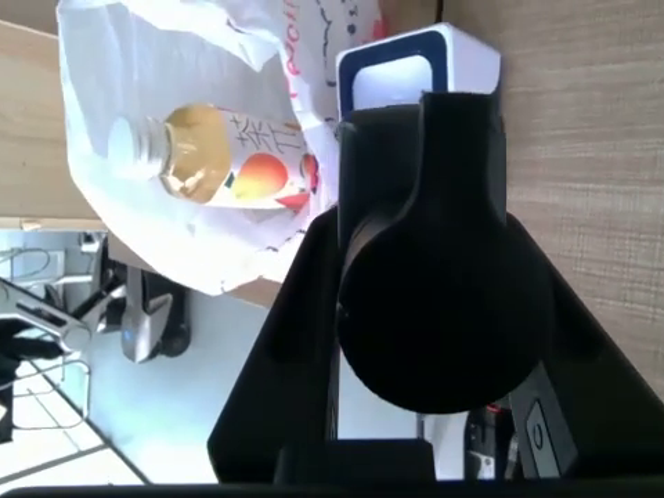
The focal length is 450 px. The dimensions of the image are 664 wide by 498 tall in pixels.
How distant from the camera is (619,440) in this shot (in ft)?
0.20

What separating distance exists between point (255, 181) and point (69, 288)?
281.3cm

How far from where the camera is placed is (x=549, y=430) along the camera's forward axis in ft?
0.23

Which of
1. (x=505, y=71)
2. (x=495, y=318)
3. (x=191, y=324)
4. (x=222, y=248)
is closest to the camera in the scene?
(x=495, y=318)

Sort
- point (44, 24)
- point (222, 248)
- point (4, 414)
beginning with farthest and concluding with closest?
point (4, 414) > point (44, 24) > point (222, 248)

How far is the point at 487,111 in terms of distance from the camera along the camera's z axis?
2.70 inches

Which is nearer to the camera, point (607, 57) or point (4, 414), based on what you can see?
point (607, 57)

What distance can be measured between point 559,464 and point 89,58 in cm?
48.7

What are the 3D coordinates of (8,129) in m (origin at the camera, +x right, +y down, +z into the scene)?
(-0.456, -0.171, 0.680)

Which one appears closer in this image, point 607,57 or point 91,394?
point 607,57

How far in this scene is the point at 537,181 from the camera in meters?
0.28

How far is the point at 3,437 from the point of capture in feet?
8.62

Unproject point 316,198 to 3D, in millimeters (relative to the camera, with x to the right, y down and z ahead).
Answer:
(-11, -38, 340)

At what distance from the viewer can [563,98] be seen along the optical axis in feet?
0.88

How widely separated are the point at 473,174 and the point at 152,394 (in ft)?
8.11

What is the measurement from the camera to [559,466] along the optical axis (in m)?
0.07

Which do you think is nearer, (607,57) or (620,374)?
(620,374)

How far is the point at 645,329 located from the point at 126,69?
1.558 feet

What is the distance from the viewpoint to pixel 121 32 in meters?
0.44

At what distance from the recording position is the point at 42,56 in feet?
2.24

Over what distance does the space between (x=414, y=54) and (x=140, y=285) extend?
173.1 centimetres

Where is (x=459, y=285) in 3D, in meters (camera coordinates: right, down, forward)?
(0.020, 0.006, 0.069)

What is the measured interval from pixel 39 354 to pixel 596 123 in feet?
9.78
